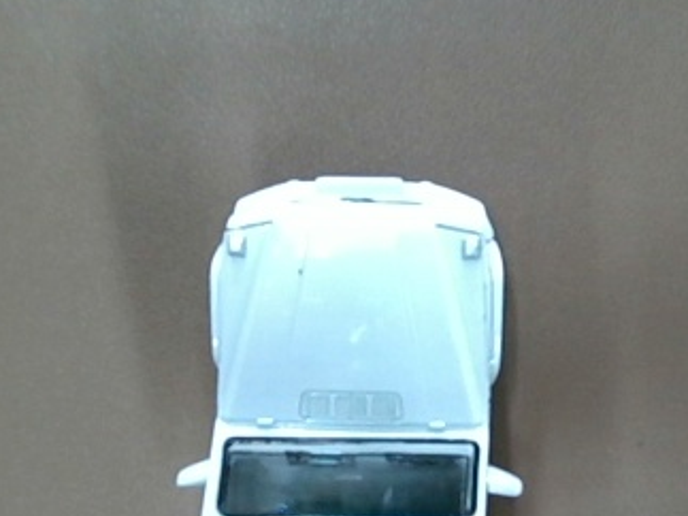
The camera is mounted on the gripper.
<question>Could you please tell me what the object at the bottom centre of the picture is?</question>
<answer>It is a white toy vehicle, seen from above.</answer>
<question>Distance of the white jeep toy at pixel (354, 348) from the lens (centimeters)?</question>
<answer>~13.0 cm</answer>
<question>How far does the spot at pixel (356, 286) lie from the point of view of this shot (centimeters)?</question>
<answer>~13.1 cm</answer>
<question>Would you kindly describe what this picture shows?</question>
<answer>The picture shows the front part of a white toy car from above, with its bonnet, dark windscreen and side mirrors visible against a plain brown surface.</answer>
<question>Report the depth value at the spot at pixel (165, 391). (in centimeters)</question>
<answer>~16.9 cm</answer>
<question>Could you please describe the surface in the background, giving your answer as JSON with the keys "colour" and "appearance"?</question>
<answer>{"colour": "brown", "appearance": "plain and mostly uniform"}</answer>
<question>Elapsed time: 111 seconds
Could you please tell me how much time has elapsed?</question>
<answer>111 seconds</answer>
